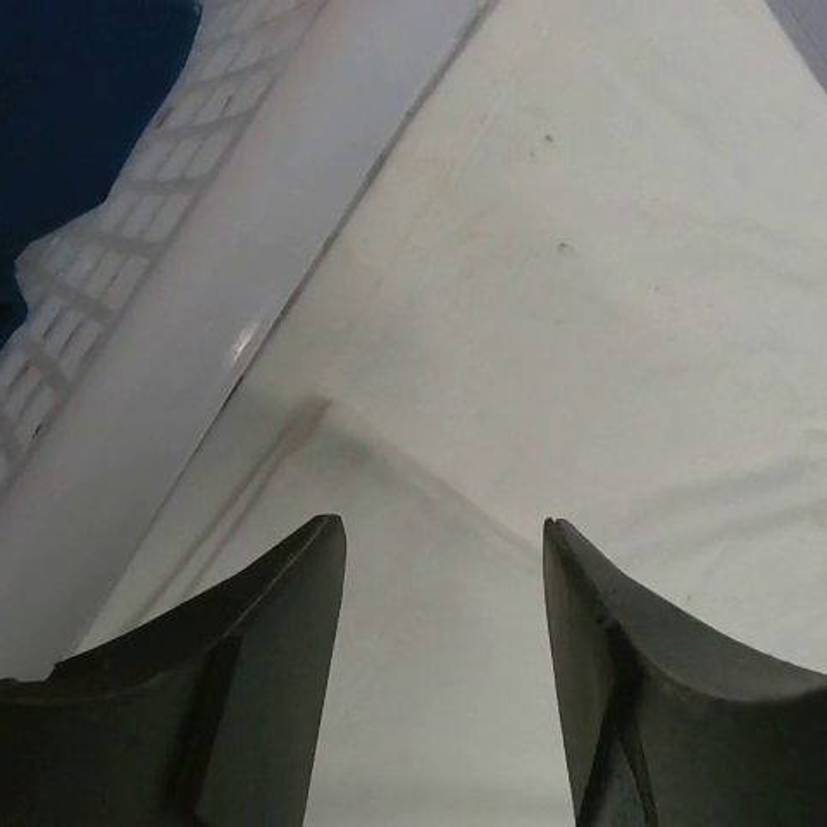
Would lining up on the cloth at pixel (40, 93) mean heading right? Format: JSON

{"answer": false}

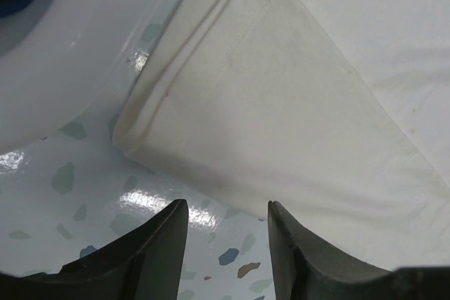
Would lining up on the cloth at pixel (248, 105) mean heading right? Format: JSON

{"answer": true}

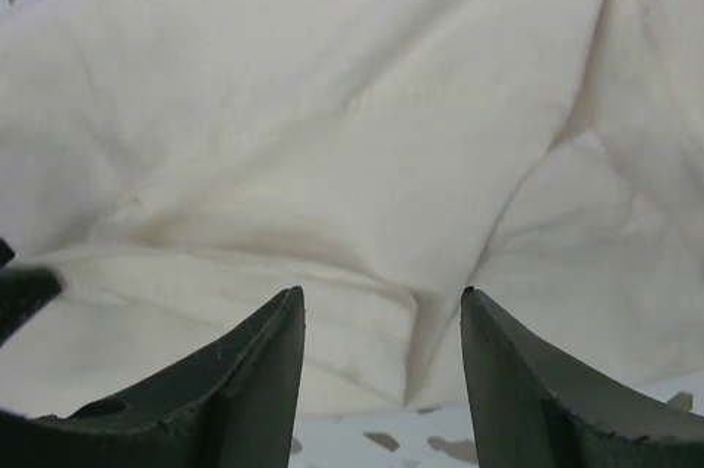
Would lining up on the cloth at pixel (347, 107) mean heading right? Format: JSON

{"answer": false}

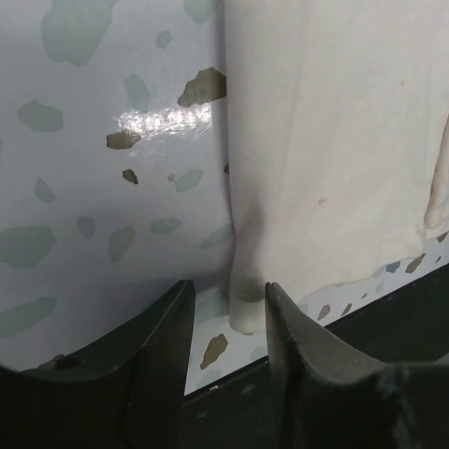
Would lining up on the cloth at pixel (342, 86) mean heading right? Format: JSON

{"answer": true}

